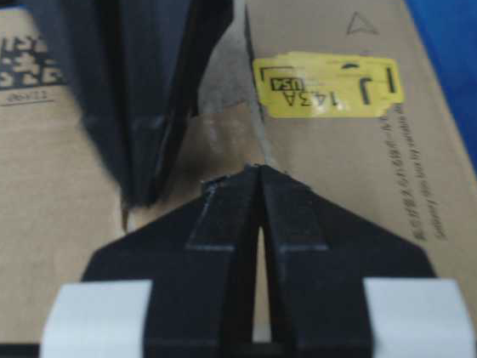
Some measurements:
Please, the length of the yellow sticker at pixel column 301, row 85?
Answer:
6.0 cm.
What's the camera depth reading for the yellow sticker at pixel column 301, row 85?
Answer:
22.3 cm.
